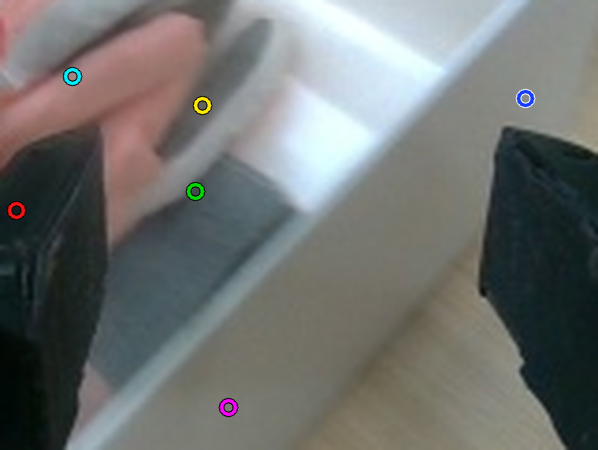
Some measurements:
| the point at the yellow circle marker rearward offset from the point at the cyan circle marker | 5.1 cm |
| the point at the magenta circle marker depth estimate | 21.1 cm |
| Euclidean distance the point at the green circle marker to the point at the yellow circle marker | 4.8 cm |
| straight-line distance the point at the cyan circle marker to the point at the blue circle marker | 14.5 cm |
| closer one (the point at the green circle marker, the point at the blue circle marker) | the point at the blue circle marker |
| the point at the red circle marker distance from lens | 7.7 cm |
